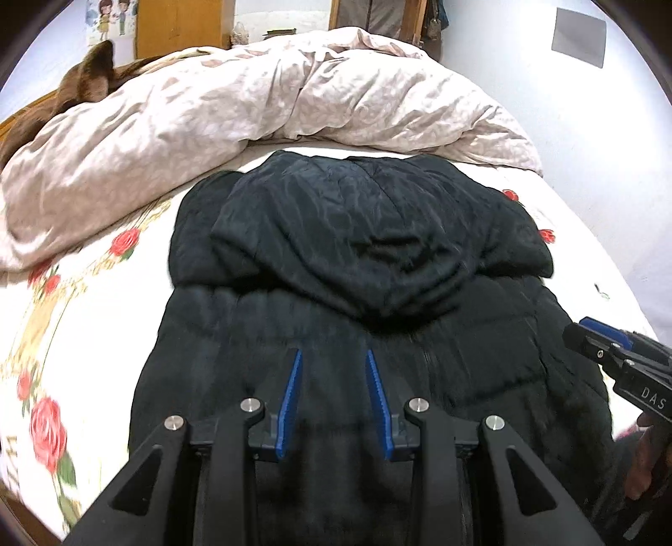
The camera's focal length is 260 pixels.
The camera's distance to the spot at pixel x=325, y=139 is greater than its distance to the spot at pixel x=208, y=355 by 36.9 centimetres.
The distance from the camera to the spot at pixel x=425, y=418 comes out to 6.7 centimetres.
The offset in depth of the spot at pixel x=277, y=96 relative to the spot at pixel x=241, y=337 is 21.4 centimetres.
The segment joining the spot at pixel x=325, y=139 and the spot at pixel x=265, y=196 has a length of 41.2 centimetres.
